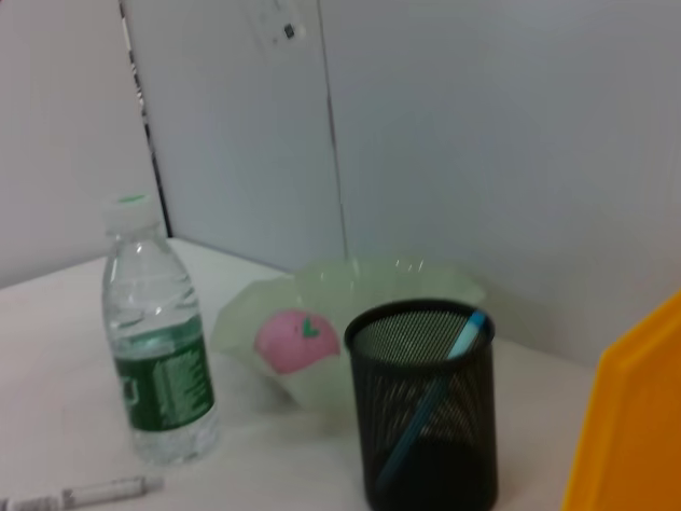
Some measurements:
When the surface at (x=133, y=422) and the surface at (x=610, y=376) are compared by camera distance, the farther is the surface at (x=133, y=422).
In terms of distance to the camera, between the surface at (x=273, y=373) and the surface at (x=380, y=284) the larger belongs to the surface at (x=380, y=284).
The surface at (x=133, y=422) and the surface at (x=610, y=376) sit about 12.0 inches from each other.
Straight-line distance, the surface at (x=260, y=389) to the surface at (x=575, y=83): 13.0 inches.
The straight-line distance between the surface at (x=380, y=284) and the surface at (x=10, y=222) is 21.0 inches.
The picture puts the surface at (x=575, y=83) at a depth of 17.6 inches.
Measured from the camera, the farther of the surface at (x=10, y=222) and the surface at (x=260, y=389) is the surface at (x=10, y=222).
